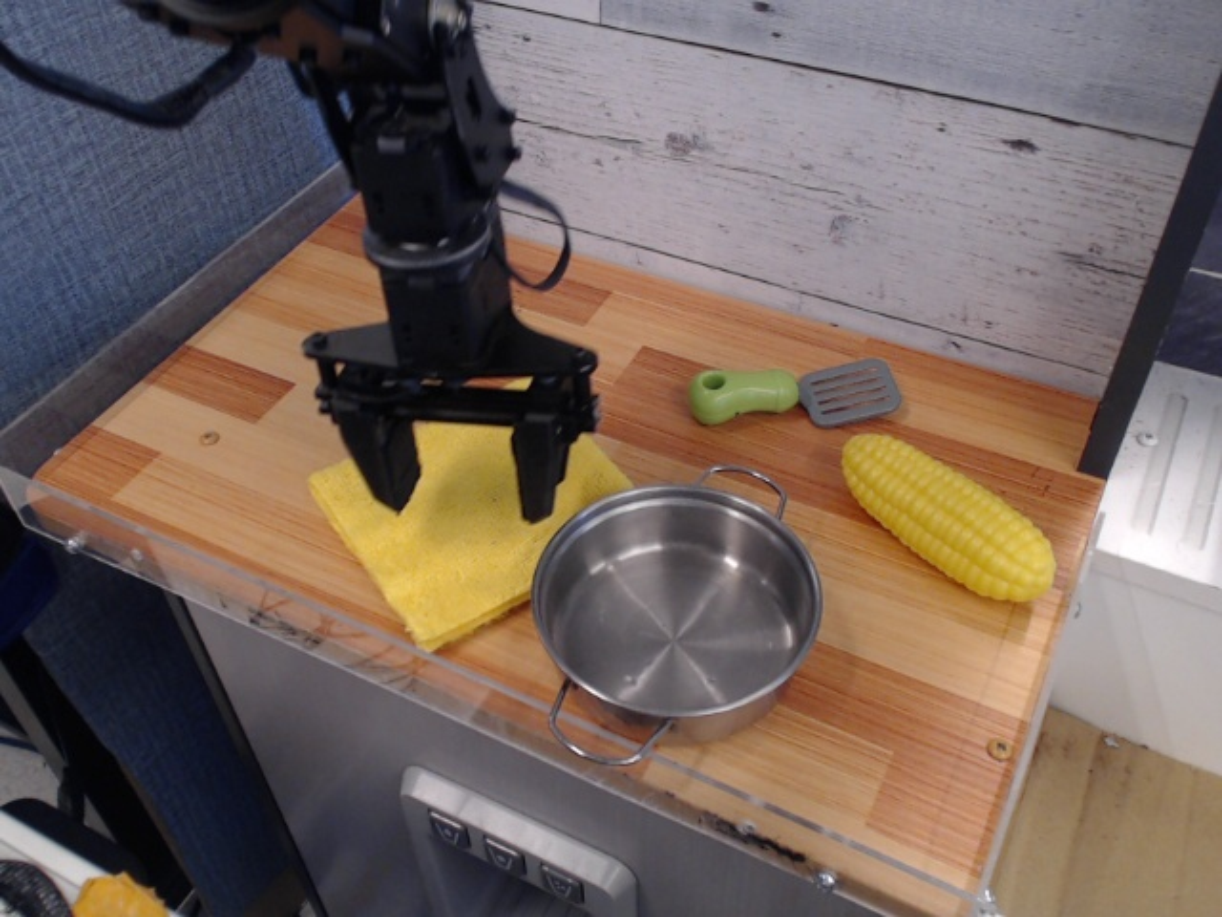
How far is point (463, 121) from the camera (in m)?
0.32
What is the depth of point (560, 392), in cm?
38.7
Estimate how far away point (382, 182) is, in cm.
34.0
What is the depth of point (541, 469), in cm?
39.6
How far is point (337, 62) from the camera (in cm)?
29.3
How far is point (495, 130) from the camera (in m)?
0.35
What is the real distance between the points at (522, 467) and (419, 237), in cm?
8.9
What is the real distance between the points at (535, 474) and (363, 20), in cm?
16.8
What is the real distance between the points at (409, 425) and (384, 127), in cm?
12.6
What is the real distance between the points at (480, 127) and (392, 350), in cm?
8.7
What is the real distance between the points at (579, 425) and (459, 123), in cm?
11.2
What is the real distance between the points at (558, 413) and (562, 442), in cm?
1.3
